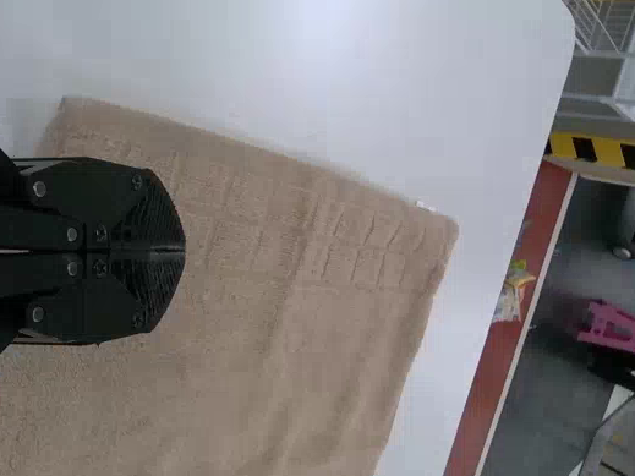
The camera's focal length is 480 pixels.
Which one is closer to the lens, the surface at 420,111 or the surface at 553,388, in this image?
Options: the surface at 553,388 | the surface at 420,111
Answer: the surface at 420,111
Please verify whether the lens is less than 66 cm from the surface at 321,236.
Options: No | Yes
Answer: Yes
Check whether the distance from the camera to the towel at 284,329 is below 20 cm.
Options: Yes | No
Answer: No
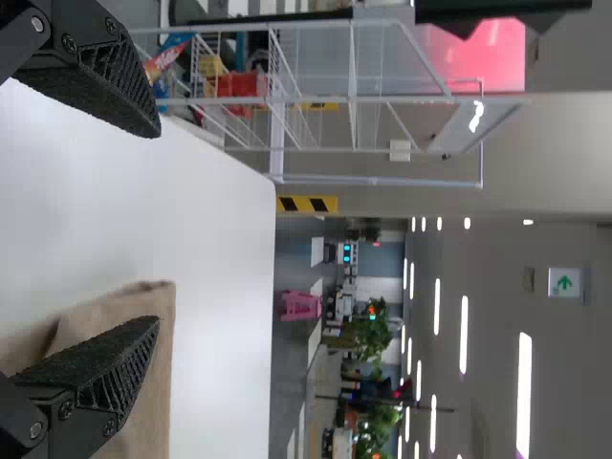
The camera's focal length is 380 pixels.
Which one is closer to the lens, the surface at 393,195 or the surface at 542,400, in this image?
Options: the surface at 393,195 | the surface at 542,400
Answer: the surface at 393,195
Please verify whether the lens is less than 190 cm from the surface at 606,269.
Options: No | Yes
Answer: No
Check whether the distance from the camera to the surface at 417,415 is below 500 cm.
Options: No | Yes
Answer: No
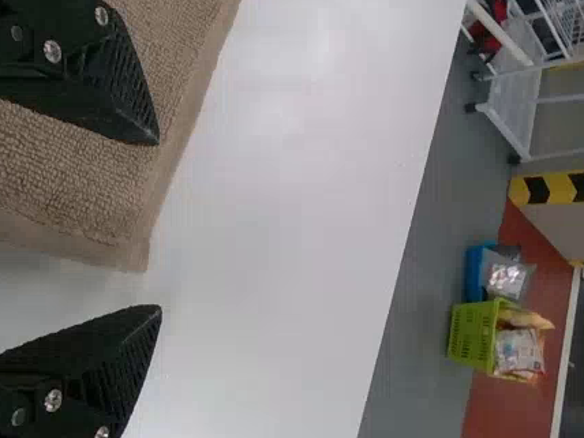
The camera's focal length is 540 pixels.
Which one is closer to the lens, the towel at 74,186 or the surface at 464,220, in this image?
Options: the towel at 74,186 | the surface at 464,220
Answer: the towel at 74,186
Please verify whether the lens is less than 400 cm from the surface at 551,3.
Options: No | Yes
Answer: Yes
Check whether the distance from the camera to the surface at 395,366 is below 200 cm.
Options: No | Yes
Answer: Yes
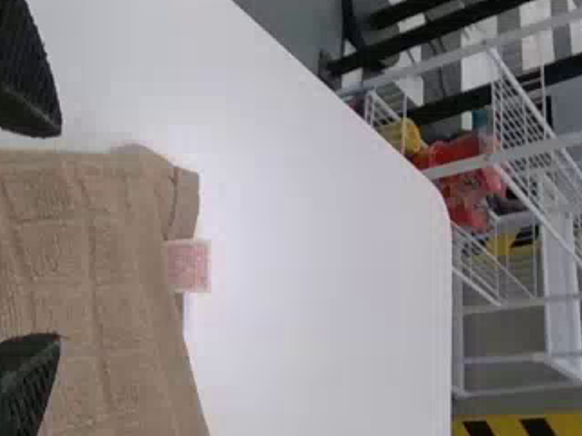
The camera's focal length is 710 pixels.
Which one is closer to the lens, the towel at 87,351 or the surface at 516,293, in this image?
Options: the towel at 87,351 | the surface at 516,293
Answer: the towel at 87,351
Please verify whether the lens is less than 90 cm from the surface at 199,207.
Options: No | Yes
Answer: Yes
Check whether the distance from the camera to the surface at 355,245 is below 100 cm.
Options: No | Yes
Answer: Yes
